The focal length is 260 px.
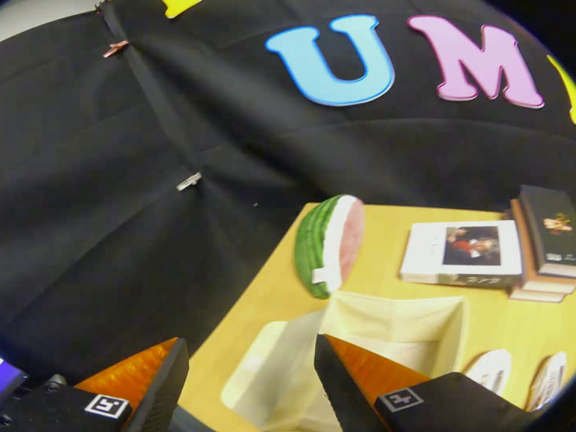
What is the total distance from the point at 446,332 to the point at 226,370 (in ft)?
1.51

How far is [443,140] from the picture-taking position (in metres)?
0.62

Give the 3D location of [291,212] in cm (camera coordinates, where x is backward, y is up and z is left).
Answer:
(-103.8, 1.7, -1.5)

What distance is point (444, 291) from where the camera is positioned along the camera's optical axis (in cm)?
46.7

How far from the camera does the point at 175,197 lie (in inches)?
37.19

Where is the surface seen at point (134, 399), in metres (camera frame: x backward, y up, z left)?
(-0.060, -0.078, 0.054)

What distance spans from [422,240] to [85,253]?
970 mm

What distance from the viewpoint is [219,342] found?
21.77 inches

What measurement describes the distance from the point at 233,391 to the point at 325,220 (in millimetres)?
489

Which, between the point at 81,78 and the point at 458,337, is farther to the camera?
the point at 81,78

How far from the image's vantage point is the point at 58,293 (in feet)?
1.74

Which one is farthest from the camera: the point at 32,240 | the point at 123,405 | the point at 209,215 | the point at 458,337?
the point at 209,215

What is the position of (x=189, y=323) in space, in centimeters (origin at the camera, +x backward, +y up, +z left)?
(-93.5, -50.9, 40.0)

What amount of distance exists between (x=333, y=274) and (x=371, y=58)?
652 mm

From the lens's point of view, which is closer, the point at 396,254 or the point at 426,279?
the point at 426,279

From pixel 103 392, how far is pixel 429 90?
825 mm

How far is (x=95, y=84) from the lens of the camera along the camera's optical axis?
621 millimetres

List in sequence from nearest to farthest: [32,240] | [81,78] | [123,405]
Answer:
[123,405] → [32,240] → [81,78]

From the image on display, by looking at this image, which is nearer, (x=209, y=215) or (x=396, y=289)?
(x=396, y=289)

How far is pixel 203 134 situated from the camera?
908mm

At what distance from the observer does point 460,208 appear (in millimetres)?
719

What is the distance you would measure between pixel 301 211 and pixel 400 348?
0.67 m

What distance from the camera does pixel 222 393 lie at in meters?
0.41
